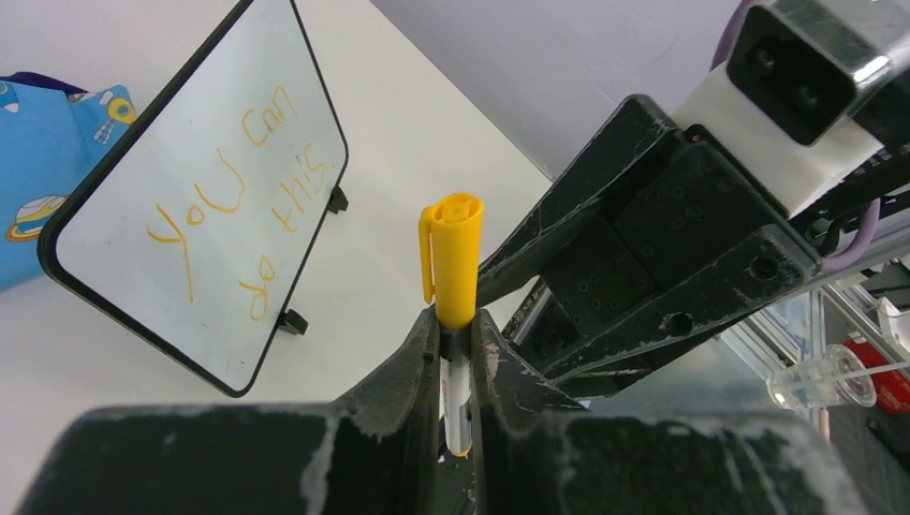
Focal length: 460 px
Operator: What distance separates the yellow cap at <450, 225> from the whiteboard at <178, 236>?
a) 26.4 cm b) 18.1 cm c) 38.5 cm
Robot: a)
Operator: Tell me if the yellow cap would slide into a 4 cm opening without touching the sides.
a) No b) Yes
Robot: b)
